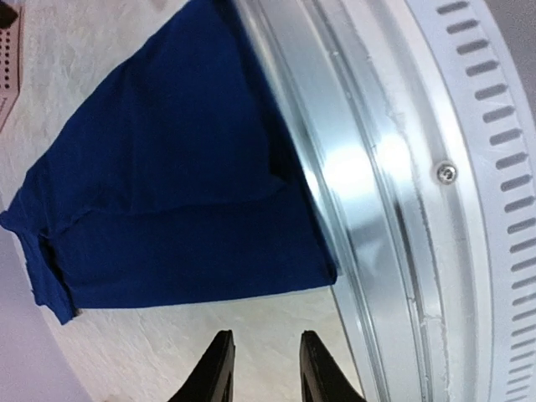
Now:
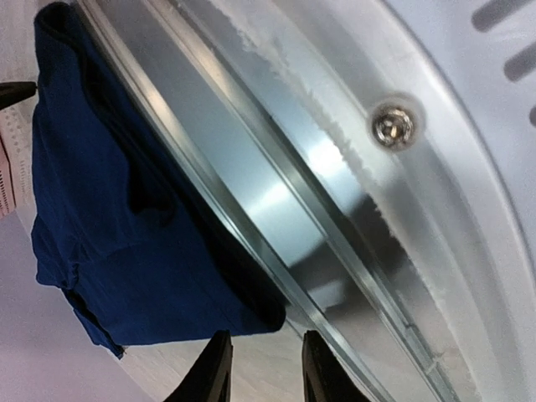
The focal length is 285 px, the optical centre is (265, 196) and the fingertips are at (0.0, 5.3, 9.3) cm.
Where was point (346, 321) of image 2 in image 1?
[373, 278]
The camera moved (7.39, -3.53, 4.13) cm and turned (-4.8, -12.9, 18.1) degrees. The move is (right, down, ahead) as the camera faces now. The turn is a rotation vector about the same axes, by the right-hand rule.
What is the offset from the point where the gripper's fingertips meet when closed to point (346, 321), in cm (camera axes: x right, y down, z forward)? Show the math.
Same point in image 1: (373, 278)
Lens distortion: too large to triangulate
Depth ≈ 9.1 cm
Right of the camera ≈ 2.8 cm
Down from the camera ≈ 4.4 cm
From the fingertips = (right, down, depth) - fingertips = (2.8, 4.4, 9.1) - (0.0, 5.3, 9.3) = (2.8, -0.9, -0.2) cm
Would the fingertips close on that exact spot? maybe
